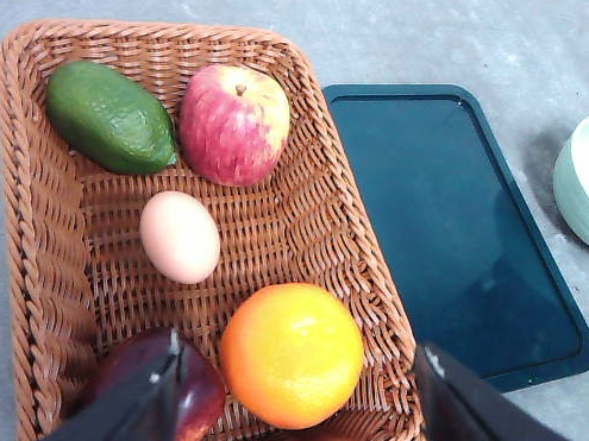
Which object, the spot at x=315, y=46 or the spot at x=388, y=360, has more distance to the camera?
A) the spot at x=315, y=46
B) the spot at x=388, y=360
A) the spot at x=315, y=46
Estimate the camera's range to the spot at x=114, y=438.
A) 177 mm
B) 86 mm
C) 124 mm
B) 86 mm
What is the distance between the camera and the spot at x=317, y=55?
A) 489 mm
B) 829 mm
A) 489 mm
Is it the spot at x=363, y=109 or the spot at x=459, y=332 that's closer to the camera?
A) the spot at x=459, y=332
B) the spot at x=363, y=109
A) the spot at x=459, y=332
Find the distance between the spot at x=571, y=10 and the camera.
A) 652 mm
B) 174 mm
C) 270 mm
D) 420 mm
A) 652 mm
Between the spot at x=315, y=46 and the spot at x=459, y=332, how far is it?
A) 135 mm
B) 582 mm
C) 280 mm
C) 280 mm
